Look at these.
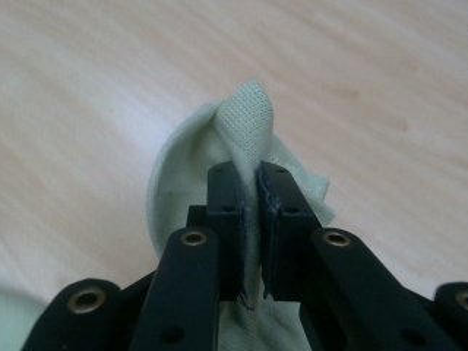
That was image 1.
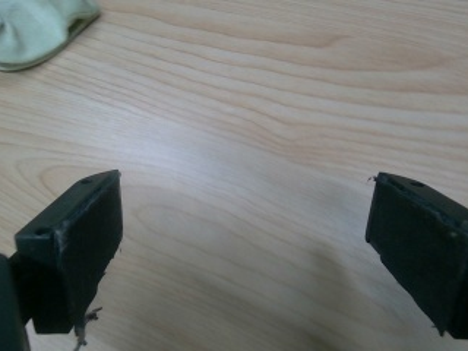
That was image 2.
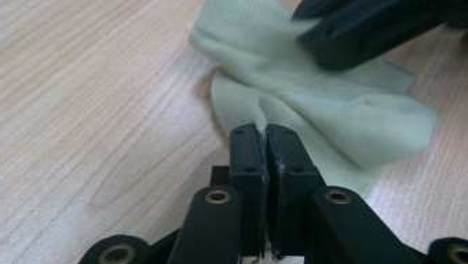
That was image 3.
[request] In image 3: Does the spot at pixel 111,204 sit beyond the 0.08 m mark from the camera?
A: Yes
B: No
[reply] A
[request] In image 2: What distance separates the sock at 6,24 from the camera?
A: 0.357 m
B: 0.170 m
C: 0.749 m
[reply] B
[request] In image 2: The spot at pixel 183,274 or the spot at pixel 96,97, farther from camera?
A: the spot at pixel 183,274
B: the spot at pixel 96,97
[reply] B
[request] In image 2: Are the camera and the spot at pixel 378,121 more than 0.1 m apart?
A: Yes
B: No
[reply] A
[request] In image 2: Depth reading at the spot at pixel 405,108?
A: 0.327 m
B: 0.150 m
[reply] B
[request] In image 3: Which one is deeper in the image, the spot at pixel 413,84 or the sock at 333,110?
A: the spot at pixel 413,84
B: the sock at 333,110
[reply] A
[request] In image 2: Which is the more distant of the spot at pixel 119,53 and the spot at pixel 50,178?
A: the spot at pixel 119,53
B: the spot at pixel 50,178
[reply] A
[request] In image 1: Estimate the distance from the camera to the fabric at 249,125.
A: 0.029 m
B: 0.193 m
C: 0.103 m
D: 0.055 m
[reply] C
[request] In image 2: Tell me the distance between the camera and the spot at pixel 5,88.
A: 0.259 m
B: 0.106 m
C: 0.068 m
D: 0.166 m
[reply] D
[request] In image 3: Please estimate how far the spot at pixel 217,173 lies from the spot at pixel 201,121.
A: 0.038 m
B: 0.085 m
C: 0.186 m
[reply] A
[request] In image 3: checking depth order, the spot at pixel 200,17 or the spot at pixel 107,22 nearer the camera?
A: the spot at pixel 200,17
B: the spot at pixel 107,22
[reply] A
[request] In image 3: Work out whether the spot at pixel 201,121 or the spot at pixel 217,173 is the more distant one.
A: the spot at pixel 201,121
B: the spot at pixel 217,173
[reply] A
